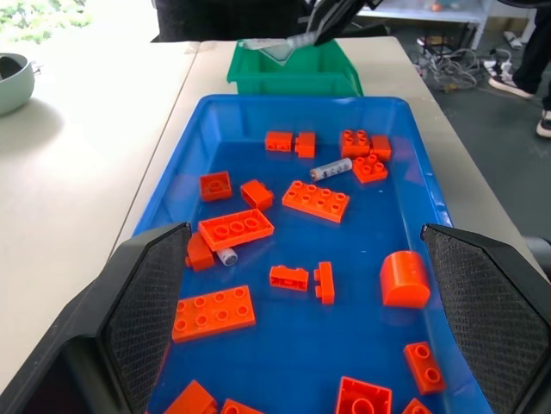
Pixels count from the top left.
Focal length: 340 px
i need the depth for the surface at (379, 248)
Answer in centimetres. 29.5 centimetres.
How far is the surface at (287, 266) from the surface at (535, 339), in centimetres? Around 22.9 centimetres.
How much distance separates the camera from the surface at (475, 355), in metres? Roughly 0.076 metres from the viewpoint.
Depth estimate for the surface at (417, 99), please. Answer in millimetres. It's roughly 497 millimetres from the lens.
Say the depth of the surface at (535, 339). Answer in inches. 2.3 inches from the camera.
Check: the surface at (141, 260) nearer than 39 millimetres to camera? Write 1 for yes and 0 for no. 0
